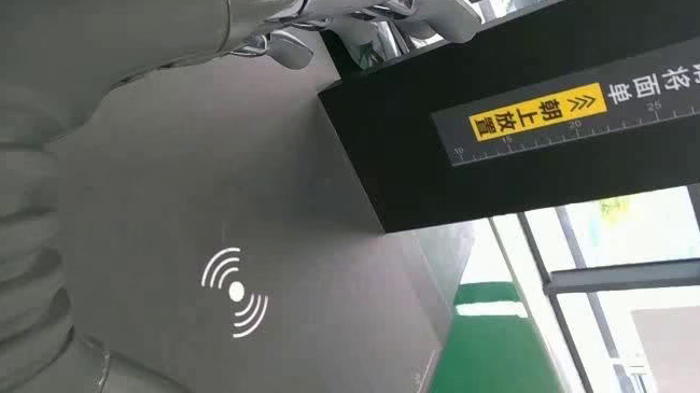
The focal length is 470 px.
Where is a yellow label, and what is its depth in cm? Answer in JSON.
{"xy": [576, 102], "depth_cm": 32.8}
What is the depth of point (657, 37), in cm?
29.1
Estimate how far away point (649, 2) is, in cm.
28.6
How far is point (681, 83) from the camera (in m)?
0.296
